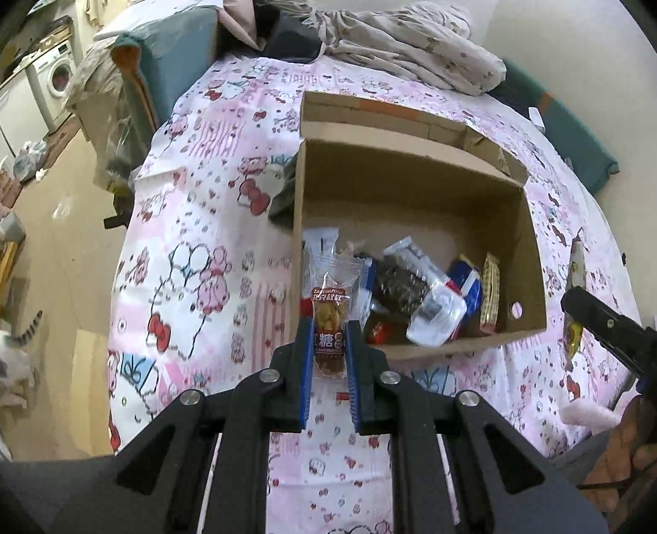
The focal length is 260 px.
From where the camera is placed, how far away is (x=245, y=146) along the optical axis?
15.16 inches

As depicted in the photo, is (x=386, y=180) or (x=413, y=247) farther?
(x=413, y=247)

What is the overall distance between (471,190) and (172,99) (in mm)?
545

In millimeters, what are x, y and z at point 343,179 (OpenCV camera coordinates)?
(16, -94, 269)

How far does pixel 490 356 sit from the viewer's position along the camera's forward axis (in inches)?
11.28

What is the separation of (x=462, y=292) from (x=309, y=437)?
0.750 feet

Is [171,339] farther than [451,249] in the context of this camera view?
No

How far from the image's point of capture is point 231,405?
0.063m

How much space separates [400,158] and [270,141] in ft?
0.857

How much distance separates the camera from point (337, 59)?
0.710 metres

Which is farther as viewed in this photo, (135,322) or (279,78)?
(279,78)

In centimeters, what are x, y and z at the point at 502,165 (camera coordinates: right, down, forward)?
(24.8, -14.3, 29.0)

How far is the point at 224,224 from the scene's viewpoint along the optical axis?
0.309 m

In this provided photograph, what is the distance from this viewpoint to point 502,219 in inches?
11.69

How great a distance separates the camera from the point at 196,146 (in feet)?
1.217

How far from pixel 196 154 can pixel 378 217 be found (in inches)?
12.19

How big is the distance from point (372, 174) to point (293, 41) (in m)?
0.719

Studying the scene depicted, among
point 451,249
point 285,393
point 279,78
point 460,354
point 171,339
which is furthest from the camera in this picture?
point 279,78

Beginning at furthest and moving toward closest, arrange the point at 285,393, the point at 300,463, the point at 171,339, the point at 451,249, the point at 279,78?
the point at 279,78 > the point at 451,249 > the point at 171,339 > the point at 300,463 > the point at 285,393

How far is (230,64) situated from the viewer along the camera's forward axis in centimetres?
56.4

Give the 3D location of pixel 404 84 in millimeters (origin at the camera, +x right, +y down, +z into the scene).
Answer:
(244, -582, 655)

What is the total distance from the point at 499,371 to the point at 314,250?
29.2cm

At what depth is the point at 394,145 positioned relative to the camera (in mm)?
236
